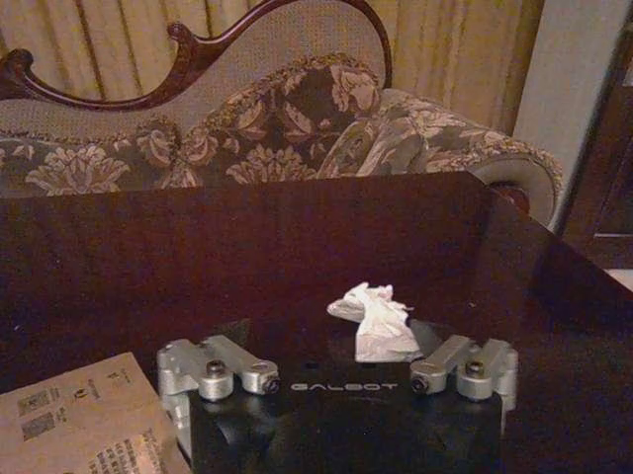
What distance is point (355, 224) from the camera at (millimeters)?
approximately 388 millimeters
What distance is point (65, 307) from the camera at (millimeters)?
approximately 281 millimeters
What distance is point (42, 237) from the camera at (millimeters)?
approximately 366 millimeters
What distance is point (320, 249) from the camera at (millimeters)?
approximately 349 millimeters
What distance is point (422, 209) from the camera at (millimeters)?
approximately 412 millimeters
